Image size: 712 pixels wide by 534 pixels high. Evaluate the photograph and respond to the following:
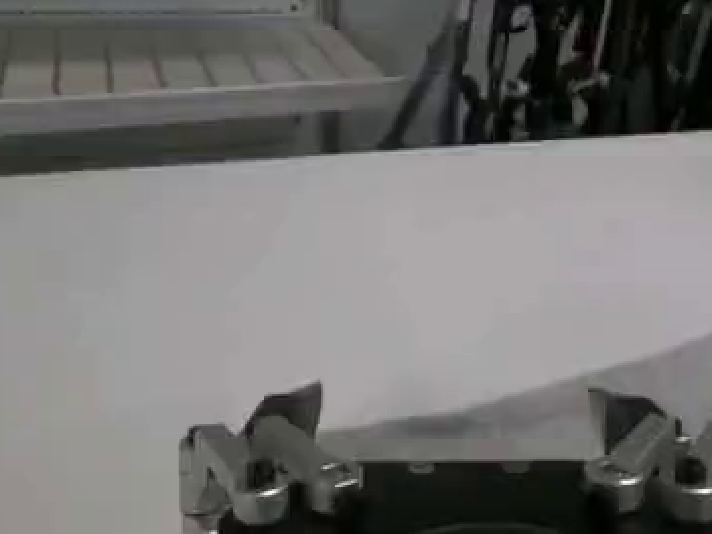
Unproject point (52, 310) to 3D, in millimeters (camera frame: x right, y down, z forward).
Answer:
(-148, 21, 335)

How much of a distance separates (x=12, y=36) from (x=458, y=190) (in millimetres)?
770

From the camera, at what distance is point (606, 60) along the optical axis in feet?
3.746

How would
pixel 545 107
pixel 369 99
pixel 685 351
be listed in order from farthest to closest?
pixel 545 107
pixel 369 99
pixel 685 351

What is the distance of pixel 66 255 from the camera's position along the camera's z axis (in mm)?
376

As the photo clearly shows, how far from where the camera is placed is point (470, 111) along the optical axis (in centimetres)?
111.2

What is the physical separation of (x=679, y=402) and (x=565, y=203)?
20.0 centimetres

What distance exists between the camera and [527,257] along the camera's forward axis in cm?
39.1

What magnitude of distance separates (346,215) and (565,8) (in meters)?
0.676

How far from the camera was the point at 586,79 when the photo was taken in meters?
1.129

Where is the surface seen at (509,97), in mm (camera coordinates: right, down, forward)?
(256, -281, 1050)

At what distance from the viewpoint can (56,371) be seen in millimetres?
300

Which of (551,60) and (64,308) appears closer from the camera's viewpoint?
(64,308)

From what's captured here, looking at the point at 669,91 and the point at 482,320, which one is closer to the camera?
the point at 482,320

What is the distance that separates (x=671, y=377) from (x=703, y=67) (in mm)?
1225

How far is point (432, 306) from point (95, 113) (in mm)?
568

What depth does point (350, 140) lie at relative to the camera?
129.6 centimetres

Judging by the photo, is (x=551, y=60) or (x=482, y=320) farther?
(x=551, y=60)

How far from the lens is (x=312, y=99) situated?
0.825 m

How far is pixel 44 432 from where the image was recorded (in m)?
0.270

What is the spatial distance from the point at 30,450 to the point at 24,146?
3.030ft

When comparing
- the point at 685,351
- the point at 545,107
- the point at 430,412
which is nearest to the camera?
the point at 430,412

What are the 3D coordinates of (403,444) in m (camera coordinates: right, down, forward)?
(0.020, 0.071, 0.264)
